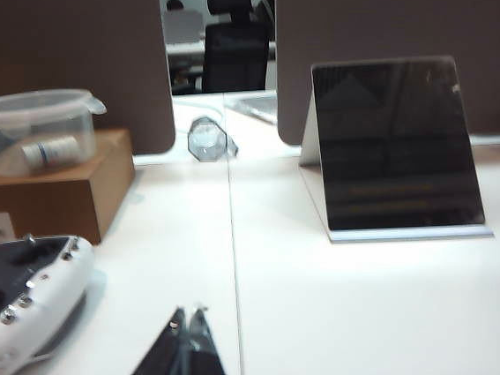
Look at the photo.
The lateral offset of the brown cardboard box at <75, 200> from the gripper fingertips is one hundred eighty-six millimetres to the left.
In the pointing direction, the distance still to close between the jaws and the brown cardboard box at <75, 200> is three hundred fifty millimetres.
